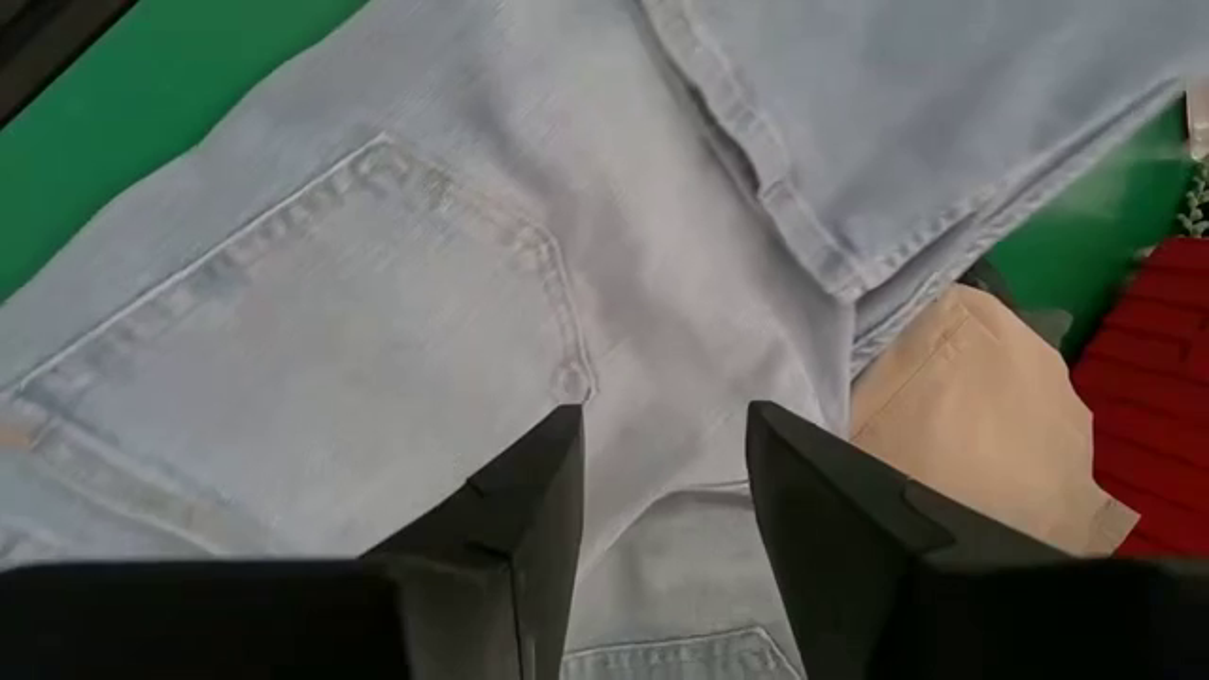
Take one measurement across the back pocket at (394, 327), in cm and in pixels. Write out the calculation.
Physical size ≈ 16.8 cm
Endpoints: (123, 511), (541, 228)
Apparent size = √((541 − 123)² + (511 − 228)²) = 505 px
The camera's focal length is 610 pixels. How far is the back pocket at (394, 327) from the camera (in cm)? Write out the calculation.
Distance from the camera = focal length × physical size ÷ apparent size = 610 × 16.8 ÷ 505 = 20.3 cm
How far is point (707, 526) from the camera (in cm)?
27.5
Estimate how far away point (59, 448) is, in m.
0.181
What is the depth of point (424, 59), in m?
0.208
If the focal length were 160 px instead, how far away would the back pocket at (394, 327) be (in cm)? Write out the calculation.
Distance from the camera = focal length × physical size ÷ apparent size = 160 × 16.8 ÷ 505 = 5.3 cm
